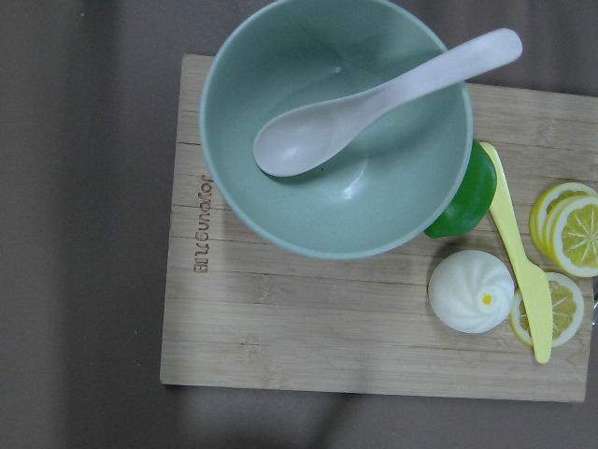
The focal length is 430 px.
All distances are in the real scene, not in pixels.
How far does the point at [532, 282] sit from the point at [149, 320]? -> 29.0 centimeters
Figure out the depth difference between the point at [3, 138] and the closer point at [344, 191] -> 5.0 centimeters
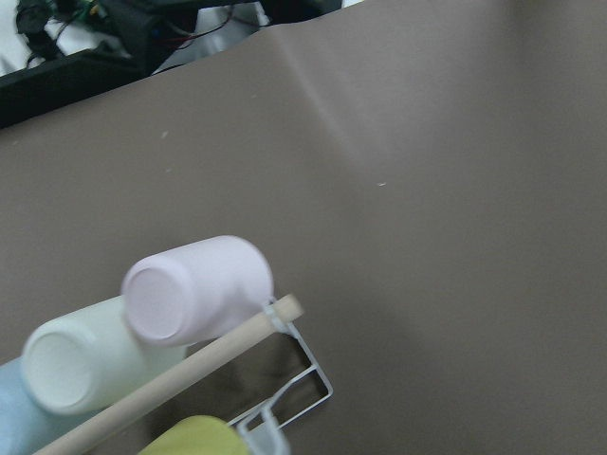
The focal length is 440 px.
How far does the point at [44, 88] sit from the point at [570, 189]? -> 54.6 centimeters
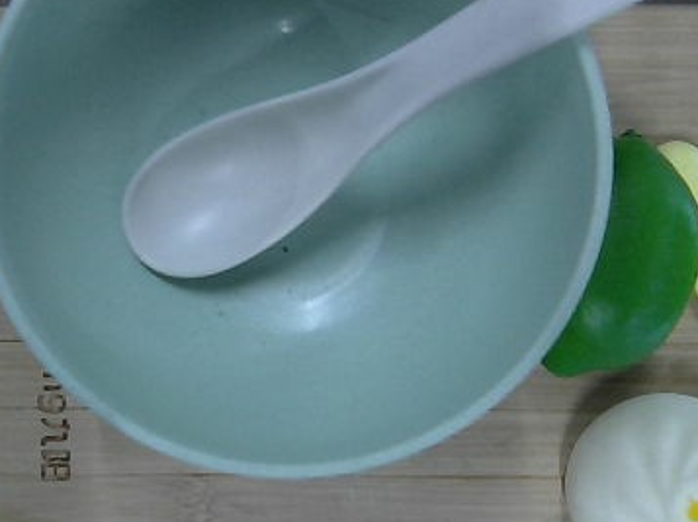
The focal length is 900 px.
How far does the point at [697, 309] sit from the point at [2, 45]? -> 22.8 centimeters
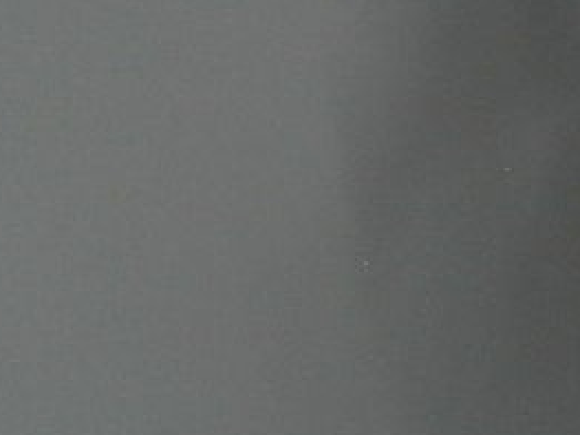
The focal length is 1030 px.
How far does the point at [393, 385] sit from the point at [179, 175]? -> 11.0 centimeters
